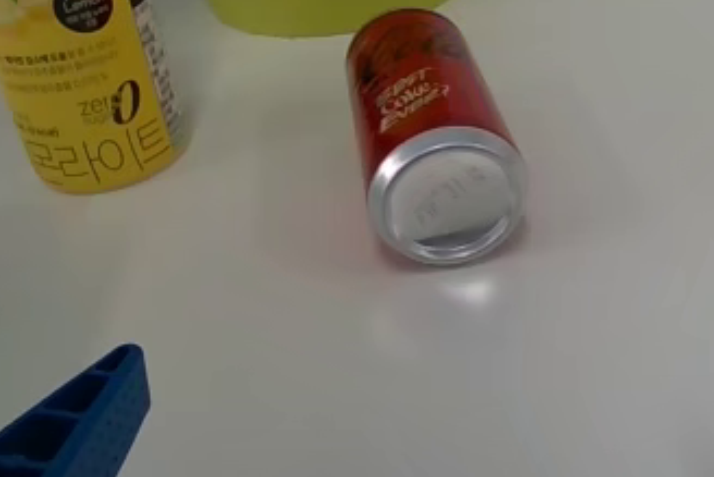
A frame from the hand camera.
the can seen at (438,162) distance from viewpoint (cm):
26.3
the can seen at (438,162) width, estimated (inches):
1.9
